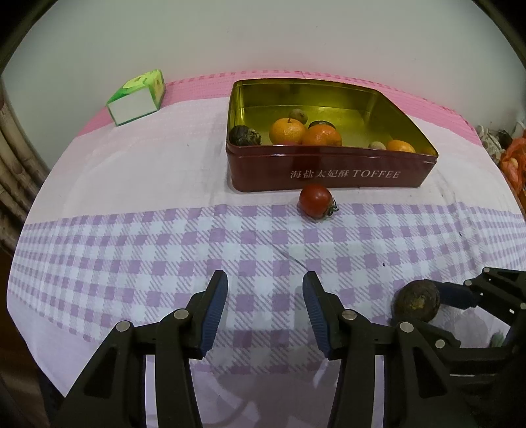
Question: Do you know how wide the red fruit seen at (x=316, y=202) is? (in cm) Digits only.
Answer: 2.8

Question: What's the z-distance of the dark fruit seen at (x=240, y=136) from the camera? (in cm) Digits only.
Answer: 18.1

Question: How far away from the viewer does the red fruit seen at (x=316, y=202) sit? (in cm) Digits only.
Answer: 15.7

Question: Please determine how far apart the red fruit seen at (x=316, y=202) and the dark fruit seen at (x=240, y=136) are. (in cm) Digits only.
Answer: 9.6

